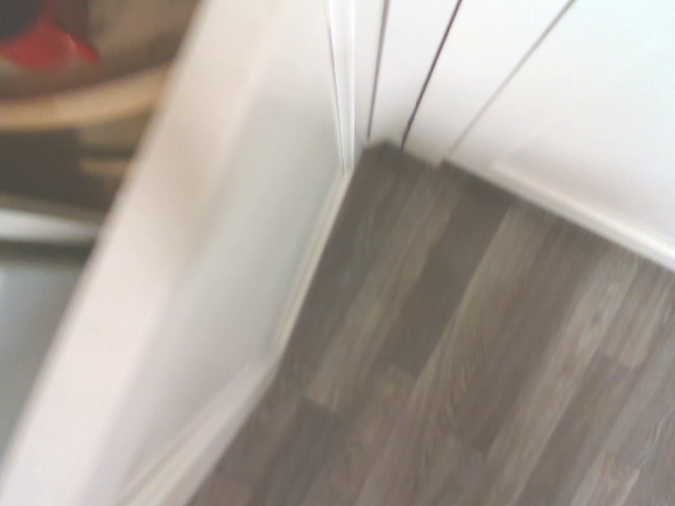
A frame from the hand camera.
Looking through the camera, pixel column 69, row 75 is about 0.53 m away.
Depth-wise, pixel column 653, row 493 exceeds pixel column 654, row 71 by 0.52 m.
In camera coordinates, pixel column 81, row 262 has a depth of 0.87 m.
From the lens, pixel column 505, row 236 is about 0.94 m away.
Pixel column 329, row 434 sits 0.95 m from the camera.
Pixel column 410, row 206 appears at a camera distance of 0.94 m.
